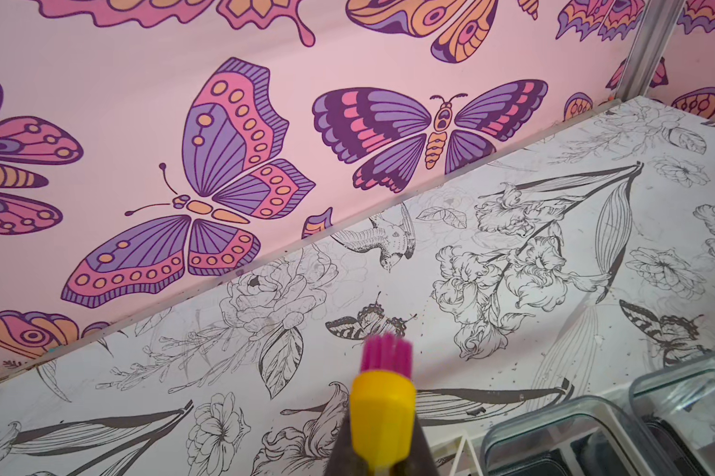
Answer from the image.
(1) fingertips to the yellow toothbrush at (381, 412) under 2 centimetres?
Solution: No
